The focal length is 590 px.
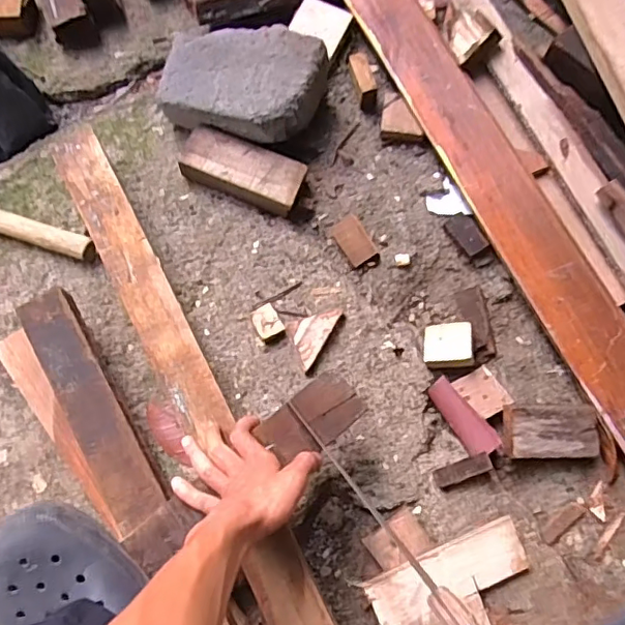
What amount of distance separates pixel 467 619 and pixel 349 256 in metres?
0.445

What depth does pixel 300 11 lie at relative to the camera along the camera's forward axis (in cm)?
81.8

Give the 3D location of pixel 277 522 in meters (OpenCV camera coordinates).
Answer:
(-0.029, 0.175, 0.494)

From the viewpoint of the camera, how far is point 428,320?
76.5cm

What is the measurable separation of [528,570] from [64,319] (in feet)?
1.924

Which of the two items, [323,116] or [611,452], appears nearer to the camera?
[611,452]

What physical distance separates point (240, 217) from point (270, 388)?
9.00 inches

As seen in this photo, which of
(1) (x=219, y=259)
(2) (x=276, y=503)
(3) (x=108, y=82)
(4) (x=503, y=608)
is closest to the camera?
(2) (x=276, y=503)

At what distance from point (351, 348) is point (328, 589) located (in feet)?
0.924

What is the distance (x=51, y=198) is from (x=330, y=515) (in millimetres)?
548

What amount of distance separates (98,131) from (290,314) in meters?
0.376

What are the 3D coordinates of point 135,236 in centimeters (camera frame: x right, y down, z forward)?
(-20.6, -8.8, 68.4)

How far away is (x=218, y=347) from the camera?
2.402 ft

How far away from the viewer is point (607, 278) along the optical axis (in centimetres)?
71.5

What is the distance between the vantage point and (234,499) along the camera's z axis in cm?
49.8

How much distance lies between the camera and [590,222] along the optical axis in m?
0.730

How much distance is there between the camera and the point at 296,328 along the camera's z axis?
0.718 meters

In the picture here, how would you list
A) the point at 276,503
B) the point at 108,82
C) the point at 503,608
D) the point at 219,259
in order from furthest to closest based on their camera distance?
the point at 108,82
the point at 219,259
the point at 503,608
the point at 276,503

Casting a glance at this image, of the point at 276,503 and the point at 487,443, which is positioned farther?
the point at 487,443

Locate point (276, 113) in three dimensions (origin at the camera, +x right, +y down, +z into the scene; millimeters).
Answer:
(-44, -243, 720)

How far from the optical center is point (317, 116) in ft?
2.660

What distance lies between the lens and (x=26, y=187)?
2.607 feet

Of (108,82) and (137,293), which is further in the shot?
(108,82)
